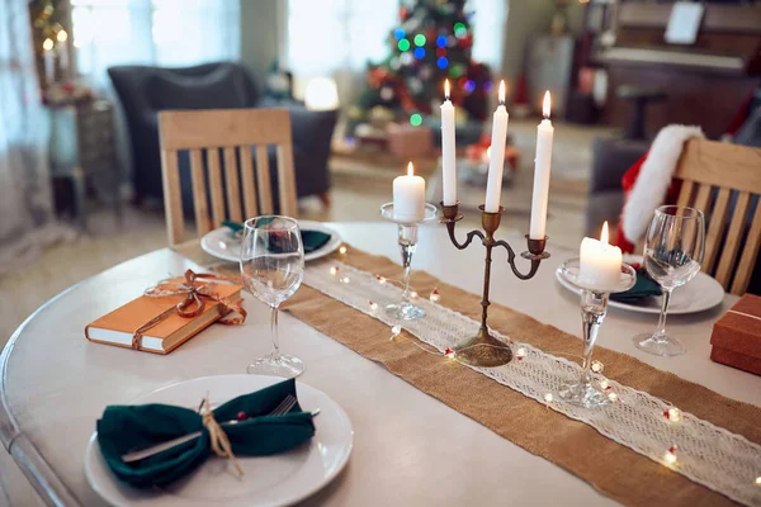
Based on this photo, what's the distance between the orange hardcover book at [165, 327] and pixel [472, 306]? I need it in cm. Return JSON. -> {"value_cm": 47.4}
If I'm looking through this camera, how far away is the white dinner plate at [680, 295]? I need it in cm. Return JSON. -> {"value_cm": 164.9}
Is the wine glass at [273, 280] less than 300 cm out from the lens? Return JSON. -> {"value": true}
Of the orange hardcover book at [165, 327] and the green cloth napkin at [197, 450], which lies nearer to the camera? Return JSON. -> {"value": "green cloth napkin"}
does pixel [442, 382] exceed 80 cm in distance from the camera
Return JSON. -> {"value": true}
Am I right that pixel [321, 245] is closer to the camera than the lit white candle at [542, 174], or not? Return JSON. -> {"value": false}
